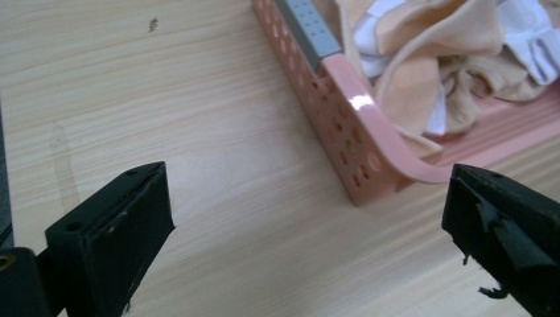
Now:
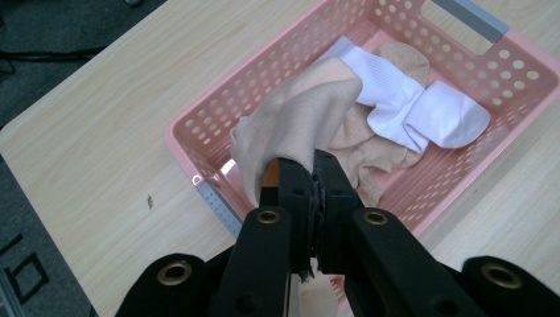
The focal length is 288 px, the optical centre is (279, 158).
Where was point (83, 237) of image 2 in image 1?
[39, 30]
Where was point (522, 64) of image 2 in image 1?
out of view
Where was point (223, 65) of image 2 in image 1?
out of view
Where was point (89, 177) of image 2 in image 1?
out of view
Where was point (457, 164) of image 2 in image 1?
out of view
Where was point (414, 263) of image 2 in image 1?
on the gripper
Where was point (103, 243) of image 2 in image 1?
[63, 47]
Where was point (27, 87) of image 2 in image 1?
out of view
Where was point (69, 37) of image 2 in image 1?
out of view
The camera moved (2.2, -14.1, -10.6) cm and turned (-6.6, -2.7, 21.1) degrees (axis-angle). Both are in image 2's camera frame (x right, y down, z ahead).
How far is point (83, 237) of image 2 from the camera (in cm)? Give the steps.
In image 1: (39, 30)
Lens distortion: small
With the camera's turn undone = (39, 30) rotated by (6.6, 2.7, -21.1) degrees = (17, 90)
Shift in y = 90 - 237 = -147 px
Pixels from centre = 90 - 158 = -68 px
Depth = (focal length * move down - pixels from centre * move ahead) / shift = (288 * (-14.1) - (-68) * (-10.6)) / (-147) = (-4060.8 - 720.8) / (-147) = -4781.6 / (-147) = 32.5 cm
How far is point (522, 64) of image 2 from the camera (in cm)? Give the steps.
In image 1: out of view, so can't triangulate
Depth ≈ 25.8 cm
